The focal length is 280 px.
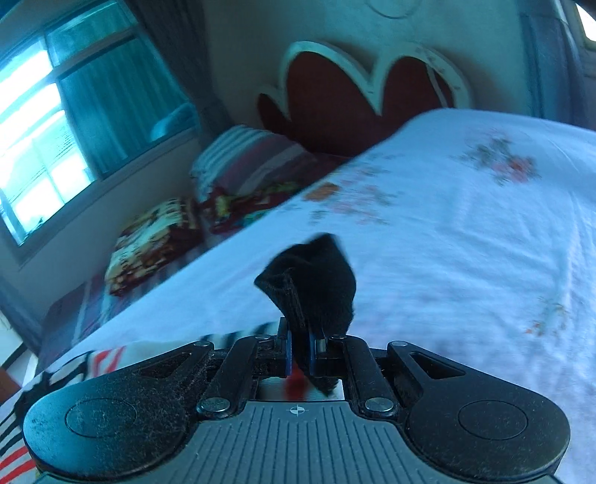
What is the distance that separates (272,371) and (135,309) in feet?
1.294

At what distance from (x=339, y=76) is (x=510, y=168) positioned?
930 mm

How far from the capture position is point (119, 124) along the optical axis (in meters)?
1.433

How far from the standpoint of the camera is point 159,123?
65.11 inches

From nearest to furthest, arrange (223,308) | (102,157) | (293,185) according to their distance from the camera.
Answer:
1. (223,308)
2. (293,185)
3. (102,157)

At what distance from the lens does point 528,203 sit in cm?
24.3

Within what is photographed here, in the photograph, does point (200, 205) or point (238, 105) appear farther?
point (238, 105)

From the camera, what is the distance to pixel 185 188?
1625 millimetres

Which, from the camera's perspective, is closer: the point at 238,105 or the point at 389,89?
the point at 389,89

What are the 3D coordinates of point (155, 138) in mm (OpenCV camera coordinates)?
(-1028, -853, 1657)

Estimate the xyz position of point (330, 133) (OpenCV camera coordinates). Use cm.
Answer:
(15.0, -60.6, 124.8)

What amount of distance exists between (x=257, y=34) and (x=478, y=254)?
1.740m

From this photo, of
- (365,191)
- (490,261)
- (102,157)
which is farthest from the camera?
(102,157)

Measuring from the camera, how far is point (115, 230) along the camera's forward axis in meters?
1.464

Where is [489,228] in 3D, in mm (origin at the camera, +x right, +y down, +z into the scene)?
(204, -31, 245)

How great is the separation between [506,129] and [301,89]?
112.4cm

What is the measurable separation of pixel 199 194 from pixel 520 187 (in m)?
1.418

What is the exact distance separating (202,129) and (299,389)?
1.747 meters

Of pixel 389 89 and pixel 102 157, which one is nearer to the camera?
pixel 389 89

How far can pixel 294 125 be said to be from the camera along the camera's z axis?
145.0 centimetres

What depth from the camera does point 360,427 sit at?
49mm

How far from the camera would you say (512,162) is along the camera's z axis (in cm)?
29.6

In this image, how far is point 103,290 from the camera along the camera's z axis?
1177 millimetres
